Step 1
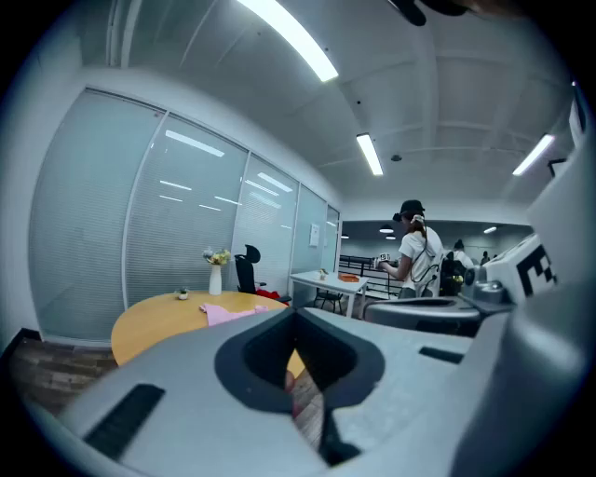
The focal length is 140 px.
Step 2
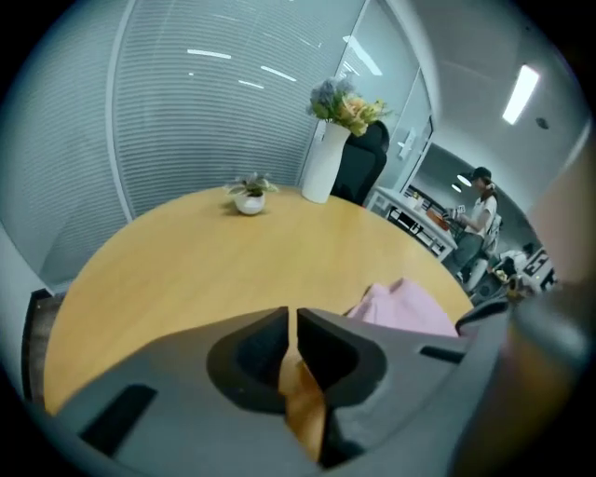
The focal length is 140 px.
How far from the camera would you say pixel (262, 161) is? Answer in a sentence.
The distance from the camera to pixel (262, 161) is 72cm.
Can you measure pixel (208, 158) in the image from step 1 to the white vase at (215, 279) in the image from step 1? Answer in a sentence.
As the crow flies, pixel (208, 158) in the image from step 1 to the white vase at (215, 279) in the image from step 1 is 122cm.
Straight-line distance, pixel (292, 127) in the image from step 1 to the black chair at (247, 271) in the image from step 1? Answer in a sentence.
The distance of pixel (292, 127) in the image from step 1 from the black chair at (247, 271) in the image from step 1 is about 260cm.
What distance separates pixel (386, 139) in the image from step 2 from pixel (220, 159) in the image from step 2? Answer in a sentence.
Pixel (386, 139) in the image from step 2 and pixel (220, 159) in the image from step 2 sit about 83cm from each other.
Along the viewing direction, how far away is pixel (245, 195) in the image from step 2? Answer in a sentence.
Pixel (245, 195) in the image from step 2 is at a depth of 25cm.
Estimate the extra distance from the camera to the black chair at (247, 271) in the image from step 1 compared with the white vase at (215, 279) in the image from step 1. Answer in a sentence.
Along the optical axis, the black chair at (247, 271) in the image from step 1 is offset behind the white vase at (215, 279) in the image from step 1 by 30cm.
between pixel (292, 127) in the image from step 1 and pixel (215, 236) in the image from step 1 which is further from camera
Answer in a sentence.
Between pixel (292, 127) in the image from step 1 and pixel (215, 236) in the image from step 1, the object deeper in the scene is pixel (292, 127) in the image from step 1.
